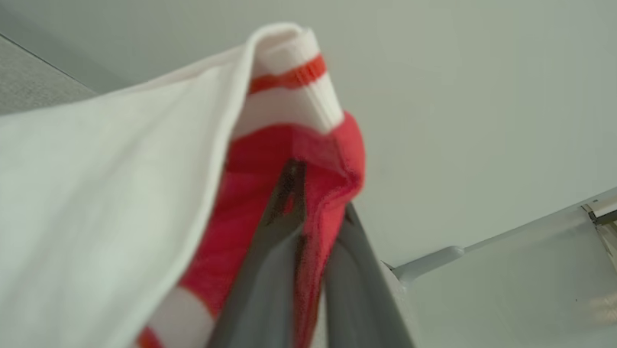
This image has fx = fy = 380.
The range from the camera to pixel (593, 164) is 61 cm.
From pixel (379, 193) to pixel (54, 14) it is 59 cm.
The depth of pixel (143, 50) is 51 cm.
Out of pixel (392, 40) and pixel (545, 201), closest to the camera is pixel (392, 40).
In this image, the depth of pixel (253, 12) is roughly 46 cm.
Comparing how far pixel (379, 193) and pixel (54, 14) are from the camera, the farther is pixel (379, 193).
